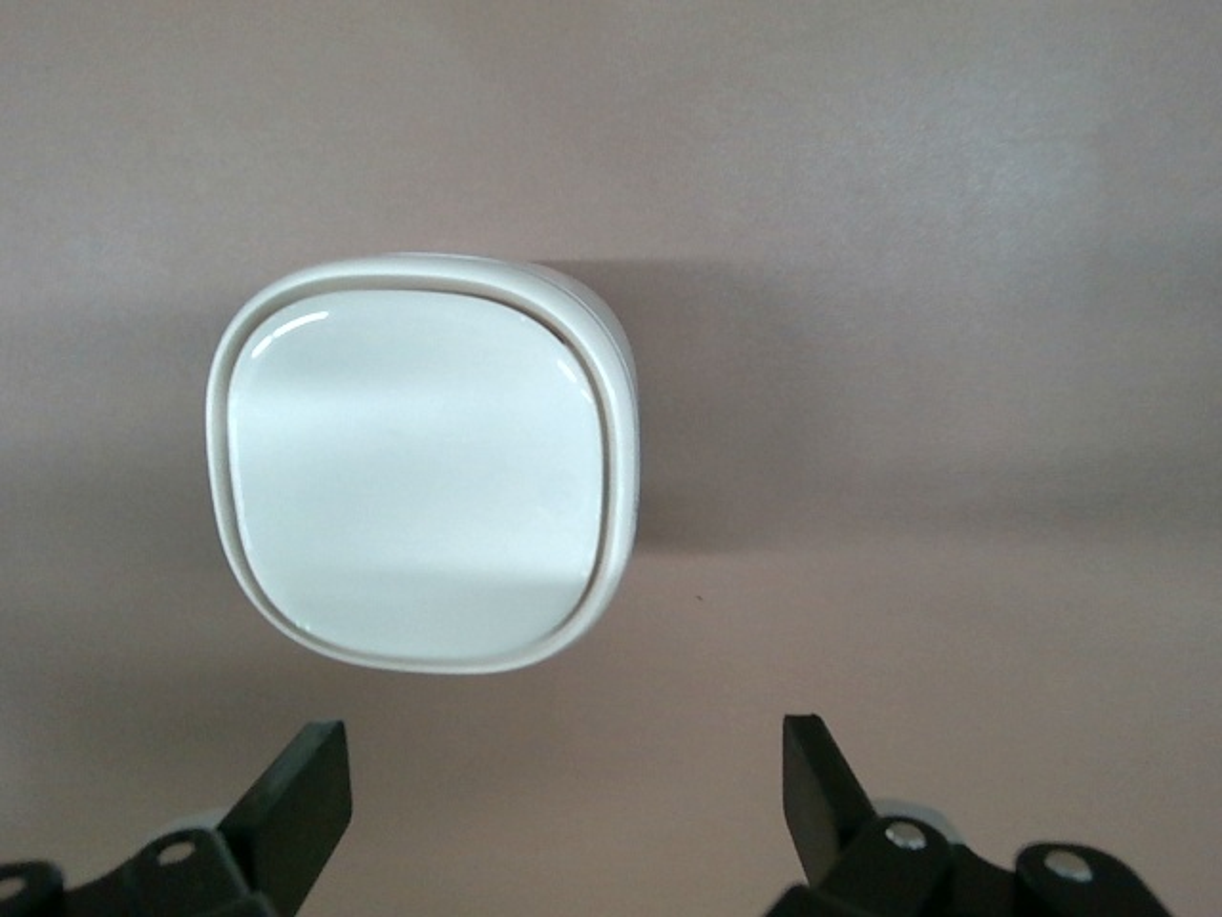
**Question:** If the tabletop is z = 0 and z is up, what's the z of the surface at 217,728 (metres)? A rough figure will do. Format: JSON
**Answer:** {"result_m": 0.00}

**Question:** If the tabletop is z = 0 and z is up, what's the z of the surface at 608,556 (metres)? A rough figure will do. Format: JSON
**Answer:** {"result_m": 0.13}

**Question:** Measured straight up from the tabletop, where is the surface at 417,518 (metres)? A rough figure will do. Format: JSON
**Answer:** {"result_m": 0.14}

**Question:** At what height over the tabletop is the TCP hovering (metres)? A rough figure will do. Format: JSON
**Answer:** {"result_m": 0.21}

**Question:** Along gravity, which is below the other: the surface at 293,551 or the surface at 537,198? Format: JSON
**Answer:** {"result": "surface at 537,198"}

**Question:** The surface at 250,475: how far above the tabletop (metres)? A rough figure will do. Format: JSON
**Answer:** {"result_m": 0.14}

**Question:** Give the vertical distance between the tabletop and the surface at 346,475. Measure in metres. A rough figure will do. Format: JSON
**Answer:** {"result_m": 0.14}

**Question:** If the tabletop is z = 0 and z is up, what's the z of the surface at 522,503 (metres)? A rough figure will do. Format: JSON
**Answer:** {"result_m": 0.13}

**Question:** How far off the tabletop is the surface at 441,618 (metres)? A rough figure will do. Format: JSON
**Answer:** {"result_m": 0.14}

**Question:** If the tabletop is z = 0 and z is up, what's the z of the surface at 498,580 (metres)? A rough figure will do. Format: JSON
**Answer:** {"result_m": 0.14}

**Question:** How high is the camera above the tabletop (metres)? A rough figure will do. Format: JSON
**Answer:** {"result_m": 0.34}

